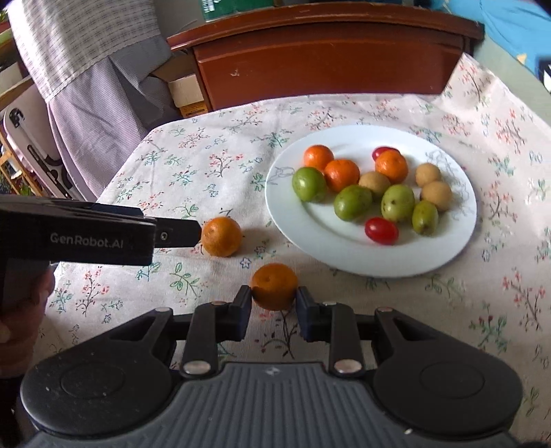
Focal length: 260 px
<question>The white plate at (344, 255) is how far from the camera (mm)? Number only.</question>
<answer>181</answer>
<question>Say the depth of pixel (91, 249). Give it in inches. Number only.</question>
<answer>4</answer>
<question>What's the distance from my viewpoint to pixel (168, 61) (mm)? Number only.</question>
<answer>550</answer>
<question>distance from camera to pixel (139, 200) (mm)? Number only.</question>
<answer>301</answer>
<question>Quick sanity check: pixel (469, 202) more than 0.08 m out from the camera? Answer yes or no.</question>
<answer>yes</answer>
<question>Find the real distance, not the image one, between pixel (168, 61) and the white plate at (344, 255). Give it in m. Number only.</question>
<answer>0.70</answer>
